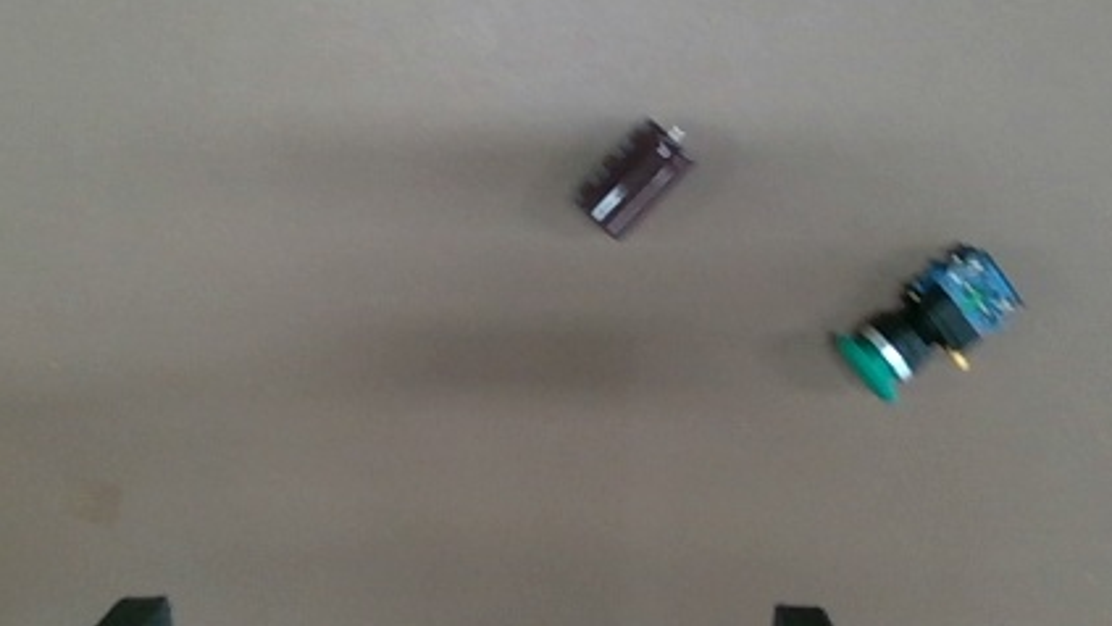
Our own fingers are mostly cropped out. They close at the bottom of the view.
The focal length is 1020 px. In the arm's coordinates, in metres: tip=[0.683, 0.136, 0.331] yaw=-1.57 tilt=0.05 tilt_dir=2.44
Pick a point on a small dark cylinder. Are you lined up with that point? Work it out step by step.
Small dark cylinder: at (634, 180)
Spot straight below the gripper: (541, 273)
Gap right in the image ~ 0.043 m
Gap up in the image ~ 0.046 m
Image right, in the arm's axes = (cos(yaw), sin(yaw)) = (cos(-1.57), sin(-1.57)) = (0.001, -1.000)
Image up, in the arm's axes = (-sin(yaw), cos(yaw)) = (1.000, 0.001)
Move = gap right * image right + gap up * image up = 0.043 * (0.001, -1.000) + 0.046 * (1.000, 0.001) = (0.046, -0.043) m
Target = tip + move = (0.683, 0.136) + (0.046, -0.043) = (0.729, 0.093) m
Length of the move = sqrt(0.046**2 + (-0.043)**2) = 0.063 m
Lined up (within 0.02 m)? 0.063 >= 0.02, so no
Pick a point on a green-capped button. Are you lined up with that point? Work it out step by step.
Green-capped button: at (916, 330)
Spot straight below the gripper: (541, 273)
Gap right in the image ~ 0.173 m
Gap up in the image ~ -0.024 m
Image right, in the arm's axes = (cos(yaw), sin(yaw)) = (cos(-1.57), sin(-1.57)) = (0.001, -1.000)
Image up, in the arm's axes = (-sin(yaw), cos(yaw)) = (1.000, 0.001)
Move = gap right * image right + gap up * image up = 0.173 * (0.001, -1.000) + (-0.024) * (1.000, 0.001) = (-0.024, -0.173) m
Target = tip + move = (0.683, 0.136) + (-0.024, -0.173) = (0.659, -0.037) m
Length of the move = sqrt((-0.024)**2 + (-0.173)**2) = 0.175 m
Lined up (within 0.02 m)? 0.175 >= 0.02, so no
